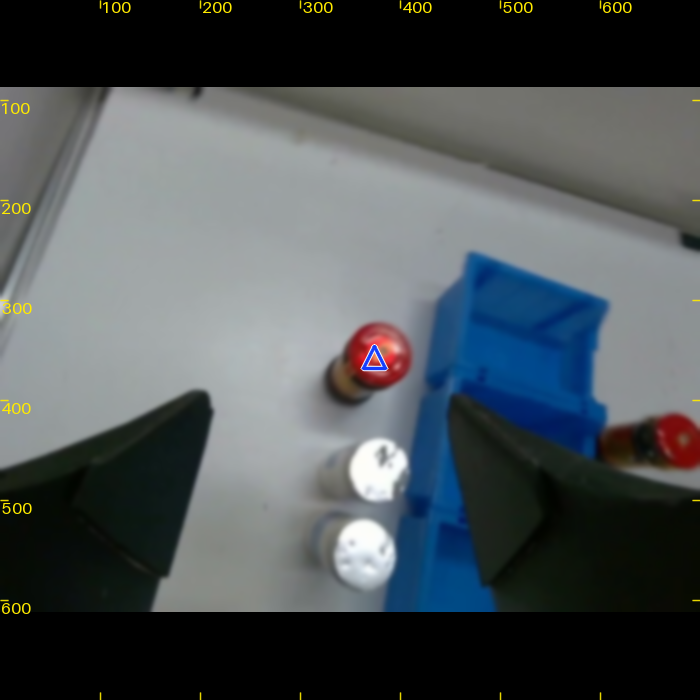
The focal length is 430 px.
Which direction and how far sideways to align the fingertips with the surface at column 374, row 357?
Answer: 1.4in to the right
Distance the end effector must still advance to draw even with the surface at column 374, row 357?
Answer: 7.3in
